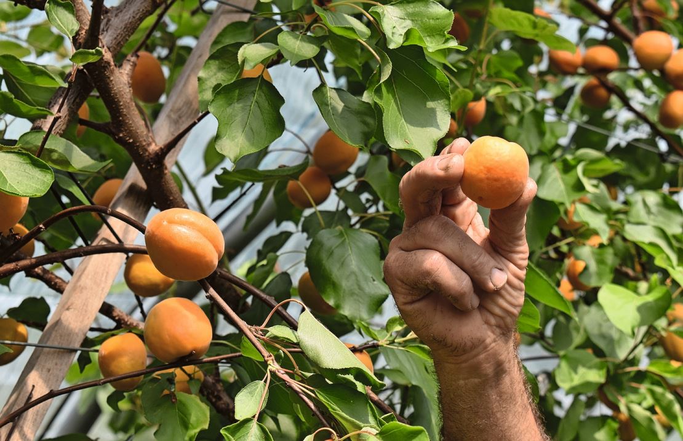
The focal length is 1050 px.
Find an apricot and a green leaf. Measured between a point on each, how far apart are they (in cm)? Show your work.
Apricot: at (184, 243), depth ~ 65.4 cm
Green leaf: at (413, 103), depth ~ 69.6 cm
Gap in the image plane ~ 17.3 cm
Depth gap = 69.6 - 65.4 = 4.2 cm
Straight-line distance = sqrt(gap in the image plane**2 + depth gap**2) = sqrt(17.3**2 + 4.2**2) = 17.8 cm
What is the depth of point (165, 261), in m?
0.656
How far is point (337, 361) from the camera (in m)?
0.605
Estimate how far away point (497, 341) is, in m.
0.737
